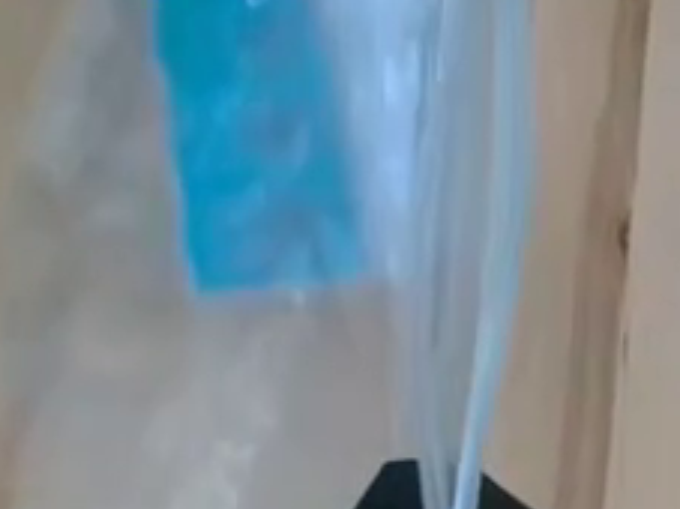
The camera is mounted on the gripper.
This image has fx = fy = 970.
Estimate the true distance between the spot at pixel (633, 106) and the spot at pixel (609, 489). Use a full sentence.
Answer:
The direct distance between the spot at pixel (633, 106) and the spot at pixel (609, 489) works out to 13.0 centimeters.
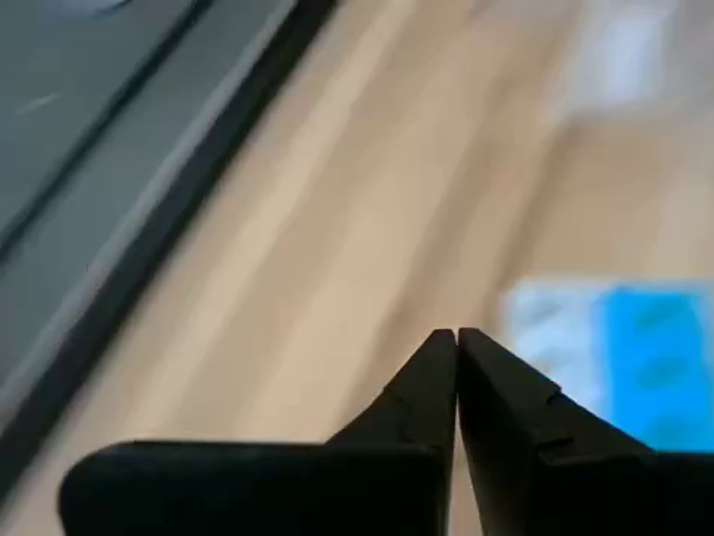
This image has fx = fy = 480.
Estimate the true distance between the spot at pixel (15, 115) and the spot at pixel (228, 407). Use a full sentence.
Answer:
The direct distance between the spot at pixel (15, 115) and the spot at pixel (228, 407) works out to 167.1 centimeters.
